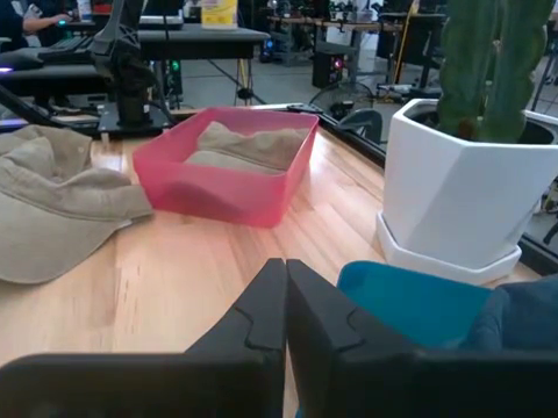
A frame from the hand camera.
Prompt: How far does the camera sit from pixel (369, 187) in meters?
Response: about 0.533 m

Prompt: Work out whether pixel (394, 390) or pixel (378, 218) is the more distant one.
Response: pixel (378, 218)

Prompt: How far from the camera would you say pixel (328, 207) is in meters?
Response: about 0.478 m

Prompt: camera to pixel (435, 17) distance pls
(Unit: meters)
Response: about 4.051 m

